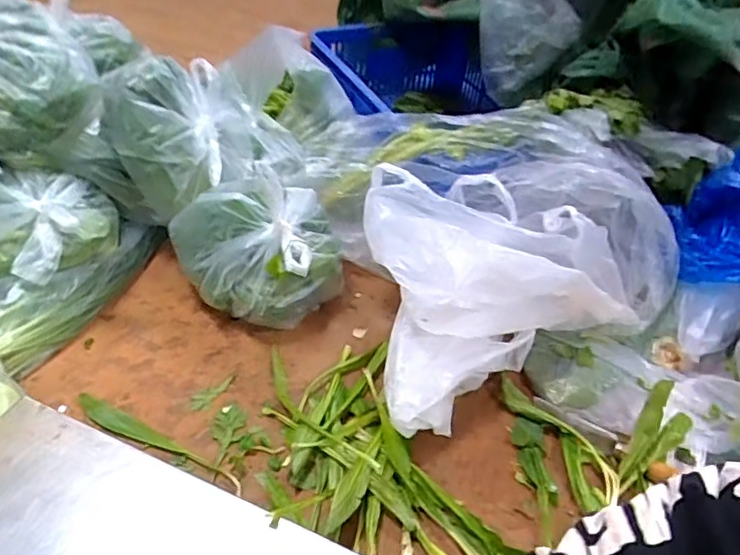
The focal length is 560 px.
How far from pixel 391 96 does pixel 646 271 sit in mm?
986

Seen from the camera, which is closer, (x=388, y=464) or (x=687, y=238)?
(x=388, y=464)

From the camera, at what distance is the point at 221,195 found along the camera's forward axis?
0.740 metres

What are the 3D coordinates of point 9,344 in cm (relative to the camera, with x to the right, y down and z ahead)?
(-43.3, 8.0, 66.9)

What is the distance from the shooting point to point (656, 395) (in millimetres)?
663

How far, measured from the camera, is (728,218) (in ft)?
2.650

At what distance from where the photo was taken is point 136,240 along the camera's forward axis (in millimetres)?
849

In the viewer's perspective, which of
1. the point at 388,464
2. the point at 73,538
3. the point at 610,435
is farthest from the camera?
the point at 610,435

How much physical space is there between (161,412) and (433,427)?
325mm

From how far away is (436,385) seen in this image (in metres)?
0.623

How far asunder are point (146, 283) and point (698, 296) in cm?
79.1

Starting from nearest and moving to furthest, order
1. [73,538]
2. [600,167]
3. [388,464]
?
[73,538], [388,464], [600,167]

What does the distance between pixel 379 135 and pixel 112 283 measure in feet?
1.508

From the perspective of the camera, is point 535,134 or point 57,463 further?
point 535,134

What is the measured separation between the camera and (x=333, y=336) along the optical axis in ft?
2.615

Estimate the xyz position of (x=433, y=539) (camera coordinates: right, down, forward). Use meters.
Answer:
(0.066, 0.273, 0.581)

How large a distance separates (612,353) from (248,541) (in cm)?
53.8

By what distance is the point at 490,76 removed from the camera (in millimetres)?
1149

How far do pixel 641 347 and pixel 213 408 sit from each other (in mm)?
590

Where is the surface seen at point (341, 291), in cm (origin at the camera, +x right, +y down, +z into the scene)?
(-4.3, 2.2, 83.5)

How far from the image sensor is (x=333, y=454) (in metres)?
0.641

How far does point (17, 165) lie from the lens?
29.57 inches

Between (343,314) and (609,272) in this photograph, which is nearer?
(609,272)
